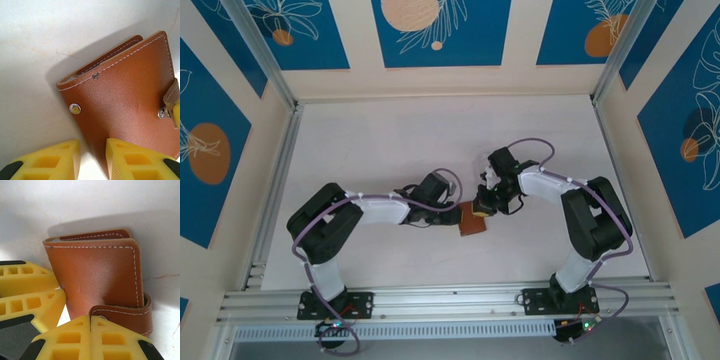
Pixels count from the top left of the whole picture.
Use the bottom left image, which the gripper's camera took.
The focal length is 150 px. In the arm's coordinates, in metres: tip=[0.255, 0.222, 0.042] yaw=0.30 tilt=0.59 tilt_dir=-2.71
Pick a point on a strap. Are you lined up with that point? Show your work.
Strap: pixel (127, 315)
Where the gripper would land: (101, 309)
Gap right in the picture ~ 0.019 m
Gap up in the picture ~ 0.010 m, after correcting for the viewing angle (in raw pixels, the point is below the landing spot)
Picture right, in the arm's axes = (cos(yaw), sin(yaw)) = (cos(0.30), sin(0.30)) = (0.955, 0.296)
Picture up, in the arm's axes = (-sin(yaw), cos(yaw)) = (-0.296, 0.955)
Move = gap right * picture right + gap up * picture up = 0.019 * (0.955, 0.296) + 0.010 * (-0.296, 0.955) = (0.015, 0.015) m
Goal = tip + move = (0.255, 0.222) + (0.015, 0.015) = (0.270, 0.237) m
Distance to move = sqrt(0.015**2 + 0.015**2) = 0.021 m
Lined up (within 0.02 m)? 0.021 >= 0.02, so no
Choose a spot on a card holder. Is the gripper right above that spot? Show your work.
Card holder: pixel (97, 274)
Where the gripper would land: (101, 309)
Gap right in the picture ~ -0.005 m
Gap up in the picture ~ 0.028 m
Picture right, in the arm's axes = (cos(yaw), sin(yaw)) = (cos(0.30), sin(0.30)) = (0.955, 0.296)
Picture up, in the arm's axes = (-sin(yaw), cos(yaw)) = (-0.296, 0.955)
Move = gap right * picture right + gap up * picture up = -0.005 * (0.955, 0.296) + 0.028 * (-0.296, 0.955) = (-0.013, 0.025) m
Goal = tip + move = (0.255, 0.222) + (-0.013, 0.025) = (0.242, 0.247) m
Distance to move = sqrt((-0.013)**2 + 0.025**2) = 0.028 m
Lined up (within 0.02 m)? 0.028 >= 0.02, so no
